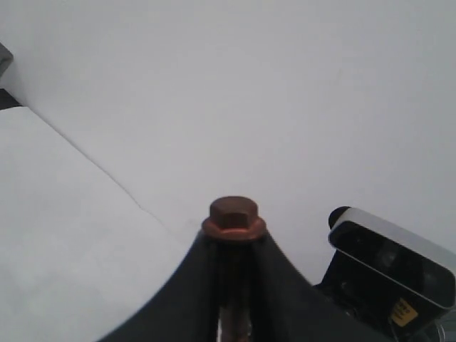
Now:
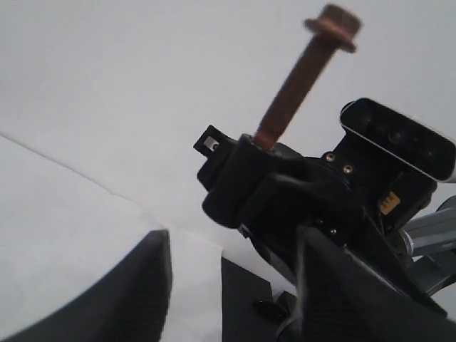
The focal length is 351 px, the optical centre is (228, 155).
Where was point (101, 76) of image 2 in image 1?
[160, 96]
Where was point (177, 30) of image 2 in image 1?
[241, 69]
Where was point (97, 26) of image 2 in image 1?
[170, 51]
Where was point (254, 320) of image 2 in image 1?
out of view
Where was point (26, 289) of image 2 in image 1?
[42, 282]
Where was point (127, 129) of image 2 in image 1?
[171, 150]
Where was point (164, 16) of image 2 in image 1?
[232, 55]
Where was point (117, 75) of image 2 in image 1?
[175, 99]
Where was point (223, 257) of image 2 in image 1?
hidden
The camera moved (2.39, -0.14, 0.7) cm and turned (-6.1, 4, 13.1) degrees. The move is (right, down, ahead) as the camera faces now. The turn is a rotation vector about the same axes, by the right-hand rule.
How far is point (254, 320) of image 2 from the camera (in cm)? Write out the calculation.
In image 1: out of view, so can't triangulate
Depth by eye ≈ 65.9 cm
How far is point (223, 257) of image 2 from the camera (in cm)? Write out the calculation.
In image 1: hidden, so can't triangulate
Depth by eye ≈ 77.7 cm
